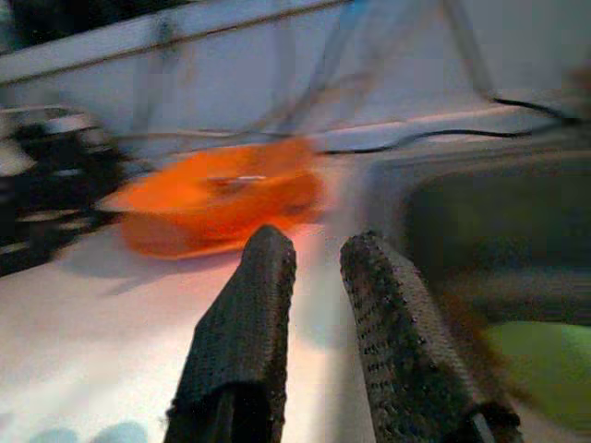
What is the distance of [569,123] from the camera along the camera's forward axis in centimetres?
43.9

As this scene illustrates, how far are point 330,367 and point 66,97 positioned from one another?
2.075 feet

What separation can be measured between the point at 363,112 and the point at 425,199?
0.554ft

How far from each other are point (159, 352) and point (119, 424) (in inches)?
1.91

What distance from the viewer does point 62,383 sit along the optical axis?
0.724 feet

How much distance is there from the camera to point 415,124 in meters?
0.503

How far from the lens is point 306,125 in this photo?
529 mm

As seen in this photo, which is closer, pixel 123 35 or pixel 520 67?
pixel 520 67

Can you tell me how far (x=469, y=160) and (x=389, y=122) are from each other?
127mm

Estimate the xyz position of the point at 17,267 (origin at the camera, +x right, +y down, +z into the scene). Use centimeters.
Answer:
(-28.6, 5.2, 38.0)

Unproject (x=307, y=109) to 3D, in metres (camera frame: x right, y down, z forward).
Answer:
(0.017, -0.147, 0.509)

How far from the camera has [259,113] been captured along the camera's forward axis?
1.739 feet

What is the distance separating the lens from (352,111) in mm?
510

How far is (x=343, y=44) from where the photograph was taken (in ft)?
1.509

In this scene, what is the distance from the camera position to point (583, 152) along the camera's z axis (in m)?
0.400

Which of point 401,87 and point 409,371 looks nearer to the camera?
point 409,371

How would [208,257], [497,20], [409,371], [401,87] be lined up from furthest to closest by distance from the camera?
[401,87] > [497,20] > [208,257] > [409,371]
